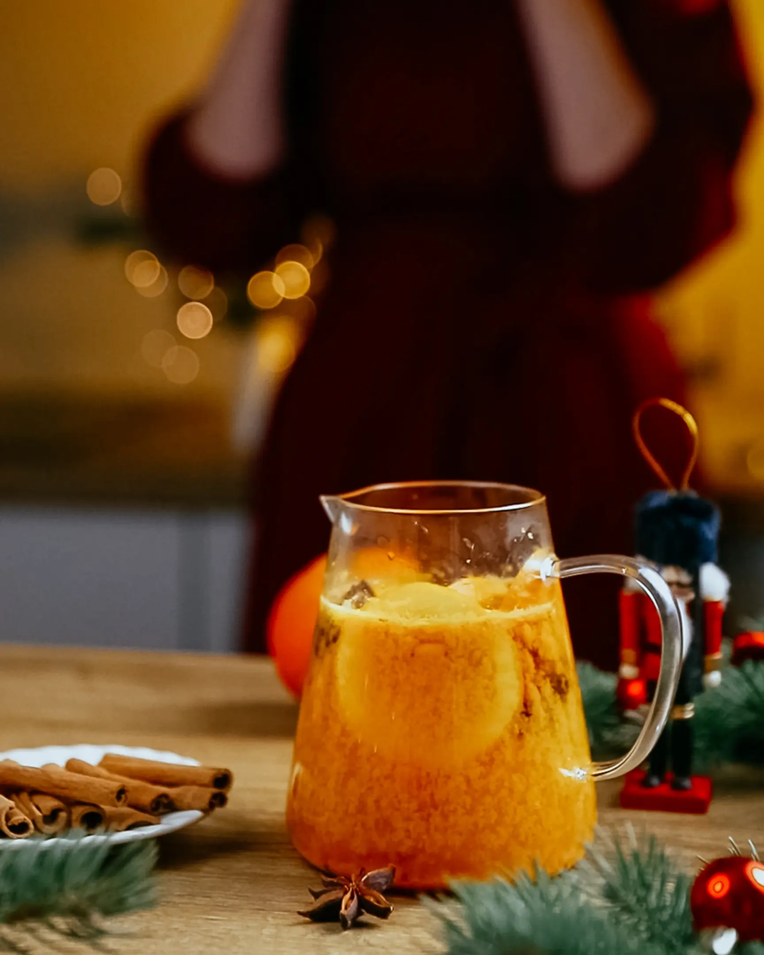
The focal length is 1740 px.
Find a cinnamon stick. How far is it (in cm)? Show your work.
Position in the image: (167, 773)
Opposite edges: (100, 763), (232, 781)
Span in pixels = sqrt((232 - 100)^2 + (781 - 763)^2) = 133 px
Physical span: about 5.0 cm
Distance from the camera = focal length * physical span / span in pixels = 1740 * 5.0 / 133 = 65.4 cm
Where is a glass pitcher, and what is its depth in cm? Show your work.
Position in the image: (452, 690)
Opposite edges: (433, 885), (473, 481)
Span in pixels = sqrt((473 - 433)^2 + (885 - 481)^2) = 406 px
Physical span: about 14.2 cm
Distance from the camera = focal length * physical span / span in pixels = 1740 * 14.2 / 406 = 60.9 cm
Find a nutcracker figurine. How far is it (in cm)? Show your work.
Position in the image: (702, 610)
Opposite edges: (667, 808), (679, 407)
Span in pixels = sqrt((679 - 667)^2 + (808 - 407)^2) = 401 px
Physical span: about 15.8 cm
Distance from the camera = focal length * physical span / span in pixels = 1740 * 15.8 / 401 = 68.6 cm
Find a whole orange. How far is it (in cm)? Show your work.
Position in the image: (295, 624)
Opposite edges: (284, 685), (311, 560)
Span in pixels = sqrt((311 - 284)^2 + (685 - 560)^2) = 128 px
Physical span: about 5.8 cm
Distance from the camera = focal length * physical span / span in pixels = 1740 * 5.8 / 128 = 78.8 cm
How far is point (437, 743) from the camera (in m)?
0.60
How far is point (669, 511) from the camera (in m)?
0.68
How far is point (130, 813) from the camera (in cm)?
62.4
